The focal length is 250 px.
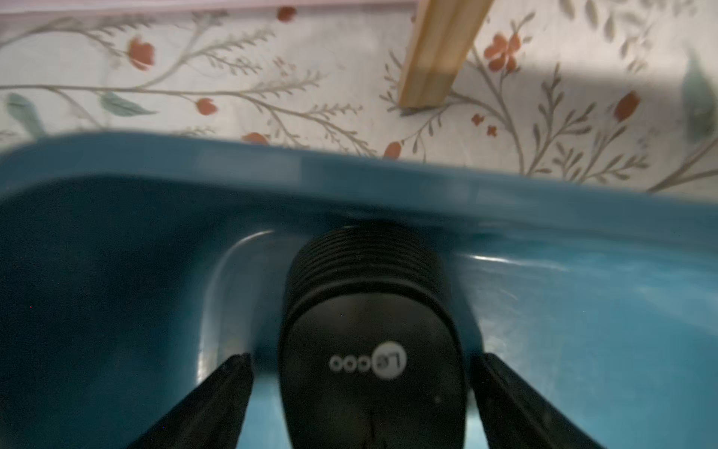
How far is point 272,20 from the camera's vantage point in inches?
3.64

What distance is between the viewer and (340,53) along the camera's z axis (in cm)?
9.2

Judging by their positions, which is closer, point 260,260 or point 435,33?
point 435,33

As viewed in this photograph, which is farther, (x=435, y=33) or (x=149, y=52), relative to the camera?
(x=149, y=52)

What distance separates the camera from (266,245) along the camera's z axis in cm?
9.2

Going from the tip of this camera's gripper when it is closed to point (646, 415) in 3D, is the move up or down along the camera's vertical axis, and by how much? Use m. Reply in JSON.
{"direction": "down", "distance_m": 0.019}

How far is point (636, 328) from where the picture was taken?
93 mm

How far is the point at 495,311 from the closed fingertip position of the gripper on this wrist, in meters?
0.056

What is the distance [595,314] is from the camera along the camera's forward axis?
0.307ft

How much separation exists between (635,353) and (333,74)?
0.150 meters

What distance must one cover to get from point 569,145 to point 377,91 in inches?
2.84

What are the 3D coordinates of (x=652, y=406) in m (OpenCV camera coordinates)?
(0.114, 0.066, 0.097)

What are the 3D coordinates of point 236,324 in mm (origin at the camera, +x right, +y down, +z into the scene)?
(-46, 36, 96)

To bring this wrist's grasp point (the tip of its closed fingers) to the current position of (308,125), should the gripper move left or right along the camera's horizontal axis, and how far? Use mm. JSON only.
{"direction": "left", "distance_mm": 19}

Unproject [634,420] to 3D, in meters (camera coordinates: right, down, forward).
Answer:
(0.108, 0.072, 0.098)

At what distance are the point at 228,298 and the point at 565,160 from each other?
0.438 feet

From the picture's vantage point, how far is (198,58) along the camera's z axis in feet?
0.312

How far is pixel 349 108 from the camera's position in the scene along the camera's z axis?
0.094 metres

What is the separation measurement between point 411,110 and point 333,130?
1.16 inches

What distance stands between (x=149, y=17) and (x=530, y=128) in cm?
14.7

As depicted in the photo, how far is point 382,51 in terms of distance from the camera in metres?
0.092

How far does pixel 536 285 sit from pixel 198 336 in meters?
0.128

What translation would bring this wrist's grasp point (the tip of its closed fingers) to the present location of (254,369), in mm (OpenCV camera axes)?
(-40, 3, 3)

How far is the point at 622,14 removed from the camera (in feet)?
0.283
